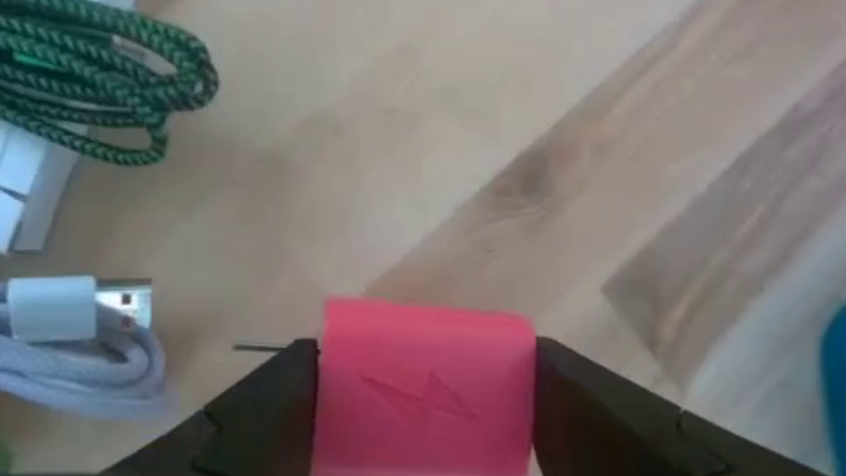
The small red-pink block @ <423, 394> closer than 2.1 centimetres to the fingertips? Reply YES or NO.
YES
